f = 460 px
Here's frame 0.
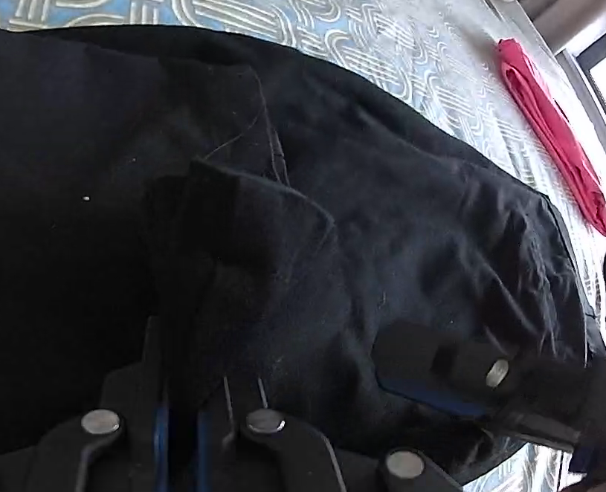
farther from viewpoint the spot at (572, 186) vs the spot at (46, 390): the spot at (572, 186)
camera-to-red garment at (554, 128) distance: 0.56 meters
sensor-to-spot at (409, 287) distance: 0.24 meters
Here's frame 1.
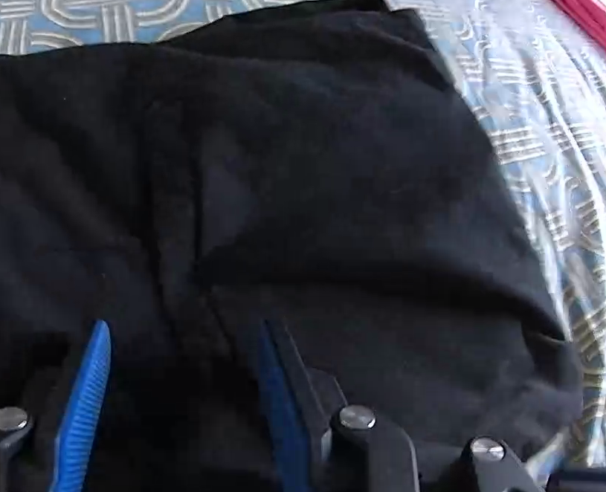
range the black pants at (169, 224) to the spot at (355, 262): 0.07 meters
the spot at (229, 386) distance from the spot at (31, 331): 0.07 meters
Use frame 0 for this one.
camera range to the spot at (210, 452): 0.08 meters
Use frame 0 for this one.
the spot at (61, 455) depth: 0.07 meters
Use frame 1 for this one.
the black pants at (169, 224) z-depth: 0.16 meters
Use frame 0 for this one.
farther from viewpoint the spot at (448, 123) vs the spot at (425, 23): the spot at (425, 23)
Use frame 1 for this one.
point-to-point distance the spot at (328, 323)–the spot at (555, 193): 0.21 meters
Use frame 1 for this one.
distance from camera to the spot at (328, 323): 0.17 meters
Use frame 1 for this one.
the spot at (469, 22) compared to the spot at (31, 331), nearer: the spot at (31, 331)
